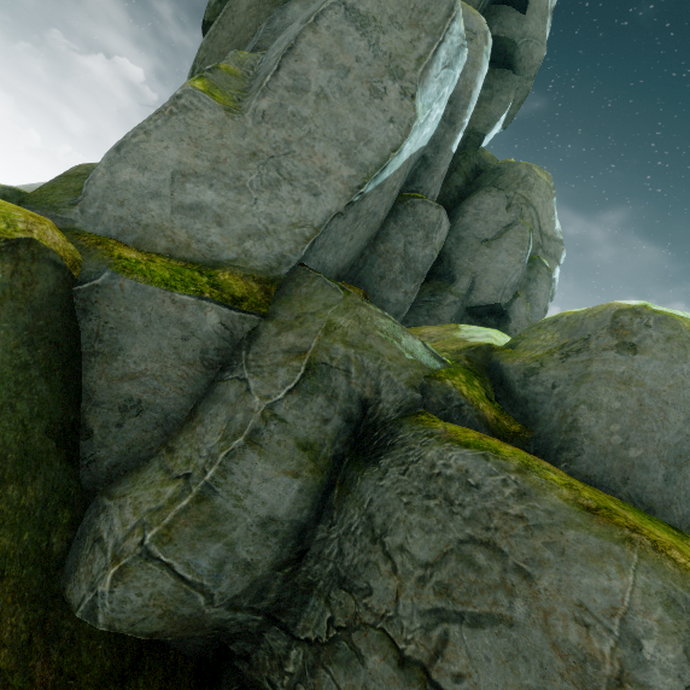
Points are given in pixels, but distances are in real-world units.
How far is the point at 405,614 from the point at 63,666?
3600mm

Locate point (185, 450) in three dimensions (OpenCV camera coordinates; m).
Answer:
(-1.90, 1.25, 4.58)

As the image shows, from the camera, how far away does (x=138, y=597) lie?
3.66 meters

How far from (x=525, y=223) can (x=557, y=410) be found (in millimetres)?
8816

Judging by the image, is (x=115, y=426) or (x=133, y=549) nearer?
(x=133, y=549)

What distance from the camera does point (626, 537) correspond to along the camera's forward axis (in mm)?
3247

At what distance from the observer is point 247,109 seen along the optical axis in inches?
259

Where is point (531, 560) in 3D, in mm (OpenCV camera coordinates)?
(1618, 1873, 3397)

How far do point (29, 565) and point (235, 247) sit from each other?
4.71 m

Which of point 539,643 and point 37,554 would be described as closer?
point 539,643

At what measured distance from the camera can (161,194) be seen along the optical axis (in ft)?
19.6

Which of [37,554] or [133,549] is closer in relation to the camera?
[133,549]

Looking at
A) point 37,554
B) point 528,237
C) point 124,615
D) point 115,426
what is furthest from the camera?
point 528,237

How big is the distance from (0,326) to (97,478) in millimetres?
2009

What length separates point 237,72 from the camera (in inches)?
279

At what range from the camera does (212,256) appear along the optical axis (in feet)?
20.1

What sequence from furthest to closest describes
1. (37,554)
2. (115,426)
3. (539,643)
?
(115,426)
(37,554)
(539,643)

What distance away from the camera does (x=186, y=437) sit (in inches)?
188

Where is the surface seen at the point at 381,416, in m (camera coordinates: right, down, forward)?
(0.48, 0.95, 5.13)

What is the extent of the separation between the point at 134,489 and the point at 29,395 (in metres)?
1.53

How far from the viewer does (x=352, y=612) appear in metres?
4.24

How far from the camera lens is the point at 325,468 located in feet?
15.5

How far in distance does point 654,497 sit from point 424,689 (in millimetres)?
3131
